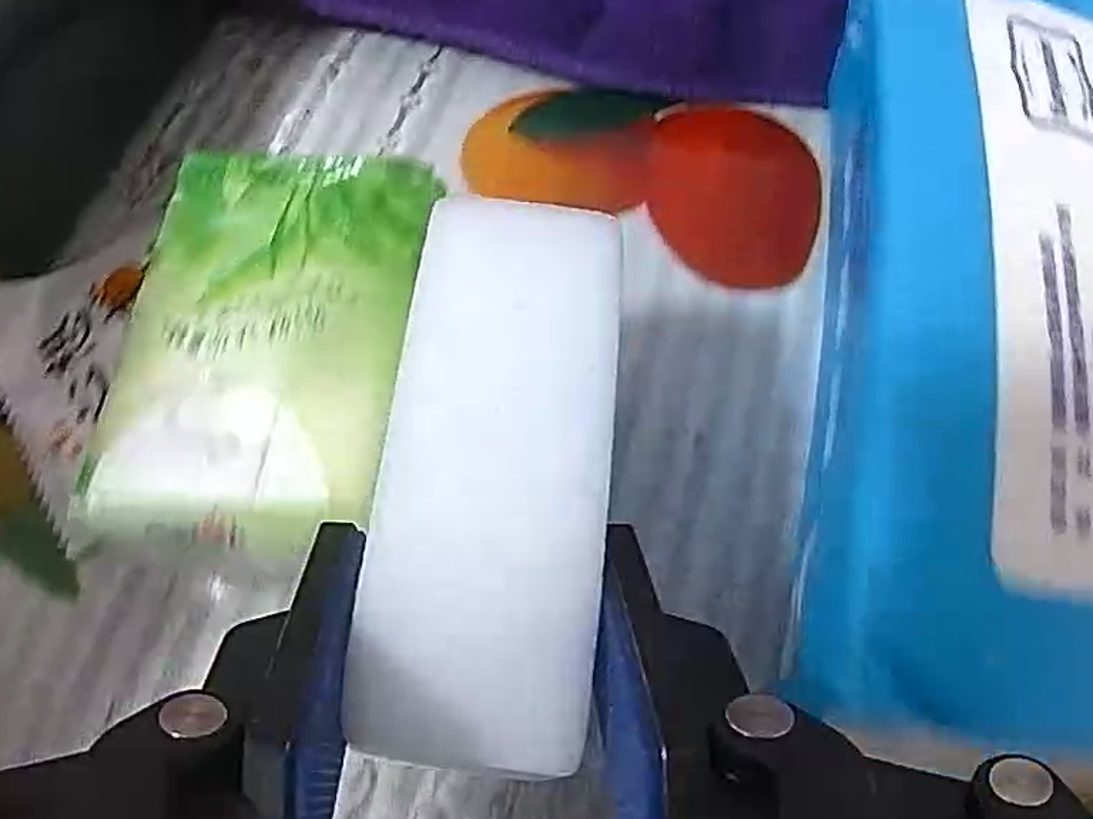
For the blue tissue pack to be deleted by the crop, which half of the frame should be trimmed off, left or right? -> Right
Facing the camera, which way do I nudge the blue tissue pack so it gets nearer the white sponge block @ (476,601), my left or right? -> Right
